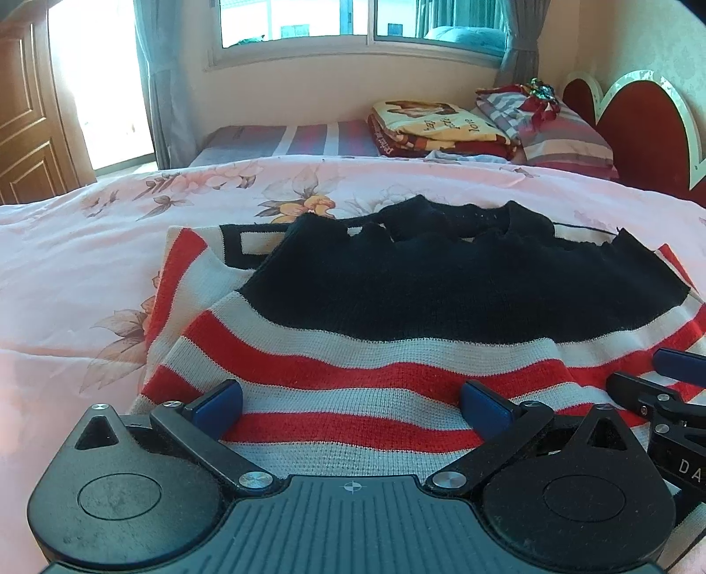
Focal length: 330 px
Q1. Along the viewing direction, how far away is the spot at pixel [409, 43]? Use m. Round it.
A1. 1.28 m

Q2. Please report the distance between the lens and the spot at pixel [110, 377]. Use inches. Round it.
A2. 6 in

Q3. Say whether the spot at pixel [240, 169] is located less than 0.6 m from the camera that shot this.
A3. Yes

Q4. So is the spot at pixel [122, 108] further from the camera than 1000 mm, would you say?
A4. Yes

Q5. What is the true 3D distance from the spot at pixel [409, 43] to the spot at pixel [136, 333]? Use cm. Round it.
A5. 180 cm

